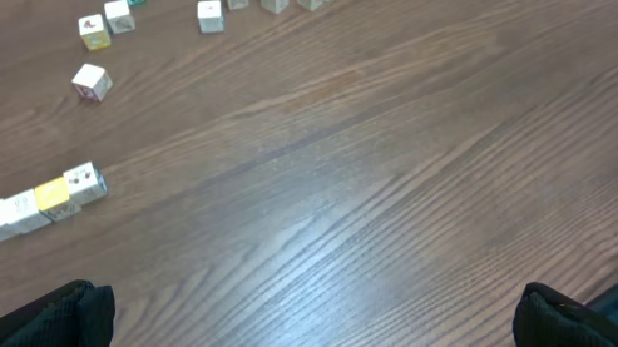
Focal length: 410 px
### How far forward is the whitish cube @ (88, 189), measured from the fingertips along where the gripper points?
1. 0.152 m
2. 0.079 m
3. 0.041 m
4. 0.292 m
4.

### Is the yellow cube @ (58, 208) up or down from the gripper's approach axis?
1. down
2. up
1.

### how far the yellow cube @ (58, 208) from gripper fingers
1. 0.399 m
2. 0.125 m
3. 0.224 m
1.

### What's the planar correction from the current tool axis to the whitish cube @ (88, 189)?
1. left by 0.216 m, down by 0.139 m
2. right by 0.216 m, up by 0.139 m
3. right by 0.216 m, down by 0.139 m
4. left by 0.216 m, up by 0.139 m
1.

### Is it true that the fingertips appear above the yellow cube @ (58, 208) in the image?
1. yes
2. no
2.

